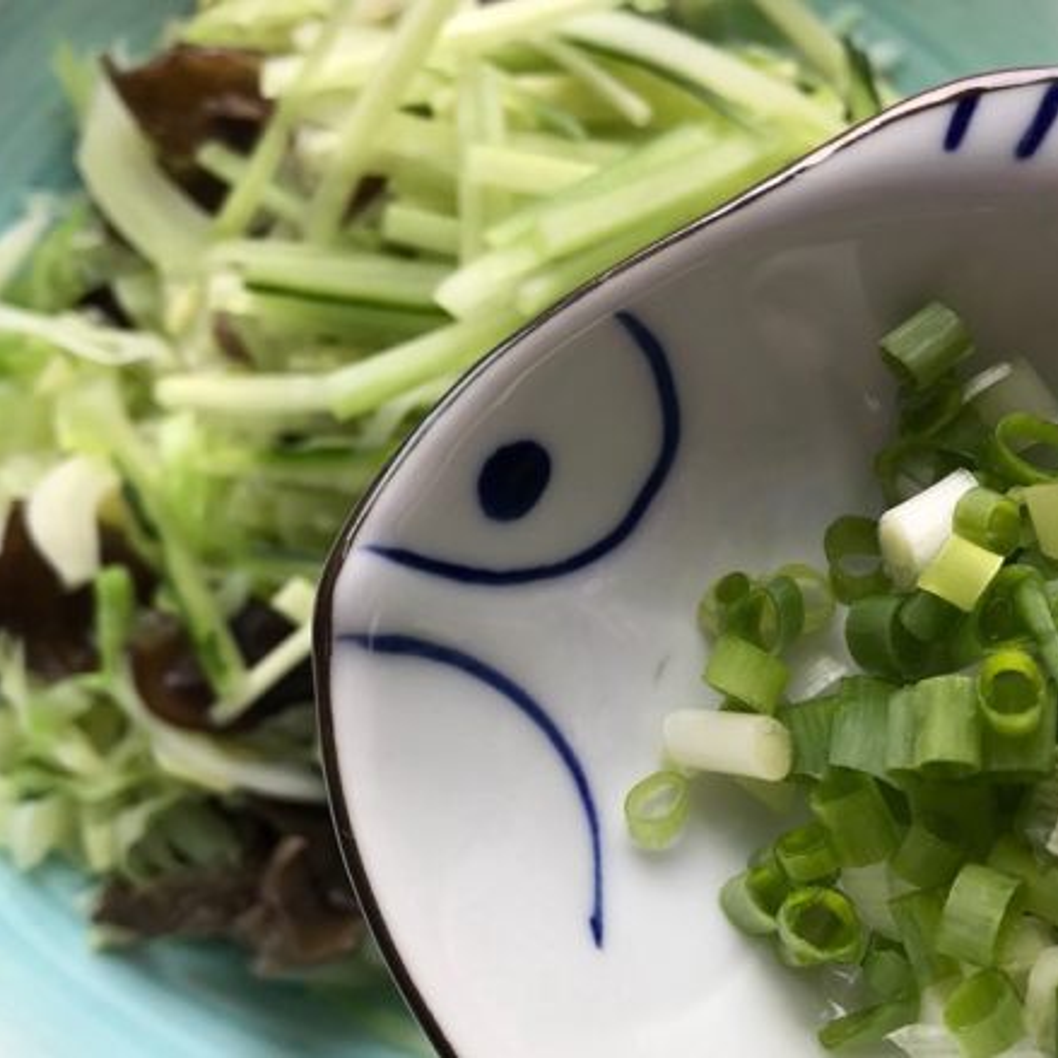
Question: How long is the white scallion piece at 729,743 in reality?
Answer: approx. 0.01 metres

